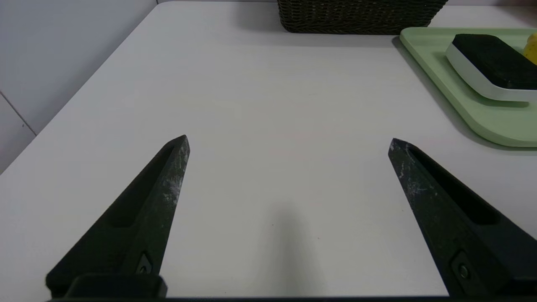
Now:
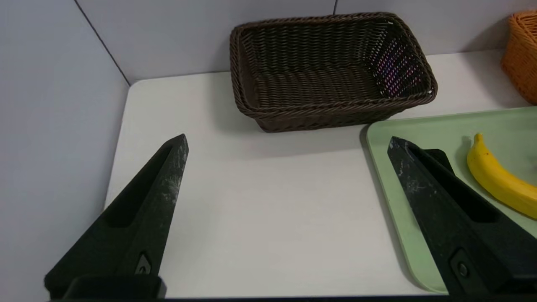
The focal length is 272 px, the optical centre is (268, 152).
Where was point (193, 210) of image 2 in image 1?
[200, 70]
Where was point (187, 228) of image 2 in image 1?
[189, 81]
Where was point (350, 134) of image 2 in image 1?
[383, 39]
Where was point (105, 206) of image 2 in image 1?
[102, 64]
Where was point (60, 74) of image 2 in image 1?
out of view
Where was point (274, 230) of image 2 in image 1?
[293, 89]
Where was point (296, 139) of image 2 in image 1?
[323, 37]
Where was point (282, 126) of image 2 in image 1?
[309, 18]
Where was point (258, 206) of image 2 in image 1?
[276, 73]
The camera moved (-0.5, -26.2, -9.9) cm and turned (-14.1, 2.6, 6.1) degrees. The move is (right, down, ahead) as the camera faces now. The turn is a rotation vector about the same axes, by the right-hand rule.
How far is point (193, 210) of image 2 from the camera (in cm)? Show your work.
Same point in image 1: (200, 70)
Lens distortion: small
With the camera's turn undone = (200, 70) rotated by (14.1, -2.6, -6.1) degrees = (165, -2)
Shift in y = -2 − 210 = -212 px
Pixels from centre = -2 − 152 = -154 px
Depth = (focal length × move down − pixels from centre × move ahead) / shift = (272 × (-26.2) − (-154) × (-9.9)) / (-212) = (-7126.4 − 1524.6) / (-212) = -8651 / (-212) = 40.8 cm
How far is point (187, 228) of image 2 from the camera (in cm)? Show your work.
Same point in image 1: (189, 81)
Lens distortion: small
With the camera's turn undone = (189, 81) rotated by (14.1, -2.6, -6.1) degrees = (155, 12)
Shift in y = 12 − 228 = -216 px
Pixels from centre = 12 − 152 = -140 px
Depth = (focal length × move down − pixels from centre × move ahead) / shift = (272 × (-26.2) − (-140) × (-9.9)) / (-216) = (-7126.4 − 1386) / (-216) = -8512.4 / (-216) = 39.4 cm
